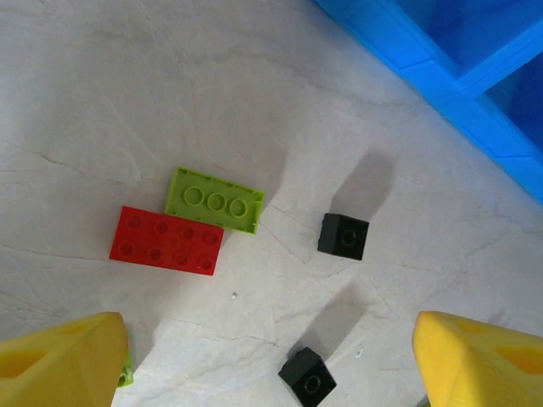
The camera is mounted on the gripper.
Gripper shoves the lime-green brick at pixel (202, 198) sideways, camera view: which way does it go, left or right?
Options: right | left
left
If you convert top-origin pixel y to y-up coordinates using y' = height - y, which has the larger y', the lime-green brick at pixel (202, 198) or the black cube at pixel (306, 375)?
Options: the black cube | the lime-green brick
the lime-green brick
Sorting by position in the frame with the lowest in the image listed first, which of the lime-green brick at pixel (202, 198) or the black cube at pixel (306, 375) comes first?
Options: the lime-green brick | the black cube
the black cube
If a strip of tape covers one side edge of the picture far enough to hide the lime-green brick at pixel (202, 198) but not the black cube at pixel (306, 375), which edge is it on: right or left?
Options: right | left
left
